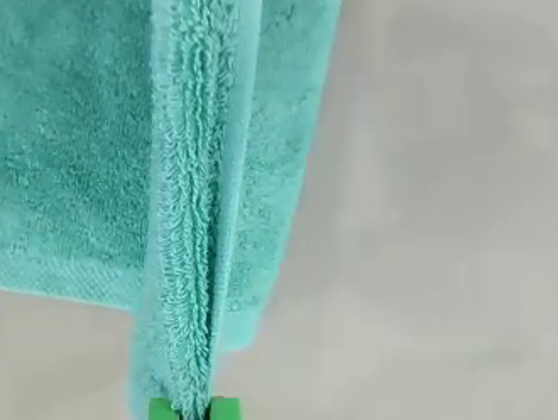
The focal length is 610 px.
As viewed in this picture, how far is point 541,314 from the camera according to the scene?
13.67 inches

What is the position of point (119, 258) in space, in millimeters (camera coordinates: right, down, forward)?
(-67, 20, 251)

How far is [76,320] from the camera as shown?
25.2 centimetres

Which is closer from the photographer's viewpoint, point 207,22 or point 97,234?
point 207,22

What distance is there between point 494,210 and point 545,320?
9.0cm

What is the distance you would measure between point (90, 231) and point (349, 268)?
12.2cm

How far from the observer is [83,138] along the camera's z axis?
9.19 inches

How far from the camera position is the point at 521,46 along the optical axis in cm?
29.7

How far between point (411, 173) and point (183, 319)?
175 mm

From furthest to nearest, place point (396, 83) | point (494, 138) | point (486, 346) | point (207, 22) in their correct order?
point (486, 346)
point (494, 138)
point (396, 83)
point (207, 22)

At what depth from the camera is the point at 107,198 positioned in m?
0.243

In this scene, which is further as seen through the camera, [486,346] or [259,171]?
[486,346]

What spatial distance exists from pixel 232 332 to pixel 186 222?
5.68 inches

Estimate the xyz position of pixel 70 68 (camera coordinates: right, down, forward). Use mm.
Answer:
(-79, -56, 225)

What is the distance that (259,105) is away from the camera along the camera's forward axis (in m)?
0.253

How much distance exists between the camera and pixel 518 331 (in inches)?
13.51

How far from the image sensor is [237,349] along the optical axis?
0.282 meters
